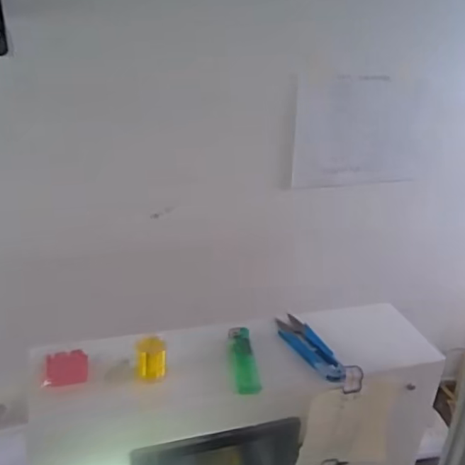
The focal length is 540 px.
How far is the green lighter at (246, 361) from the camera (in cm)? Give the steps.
Edge pixels: (235, 327), (250, 395)
Actual size: about 5.9 cm
Apparent size = sqrt((250 - 235)^2 + (395 - 327)^2) = 70 px
Distance from the camera = focal length * actual size / apparent size = 540 * 5.9 / 70 = 45.5 cm
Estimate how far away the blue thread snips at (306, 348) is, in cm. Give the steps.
Edge pixels: (279, 318), (342, 381)
Actual size: about 8.0 cm
Apparent size = sqrt((342 - 279)^2 + (381 - 318)^2) = 89 px
Distance from the camera = focal length * actual size / apparent size = 540 * 8.0 / 89 = 48.5 cm
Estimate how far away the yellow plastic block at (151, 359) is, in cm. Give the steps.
Edge pixels: (152, 336), (151, 381)
Actual size: about 3.6 cm
Apparent size = sqrt((152 - 151)^2 + (381 - 336)^2) = 45 px
Distance from the camera = focal length * actual size / apparent size = 540 * 3.6 / 45 = 43.2 cm
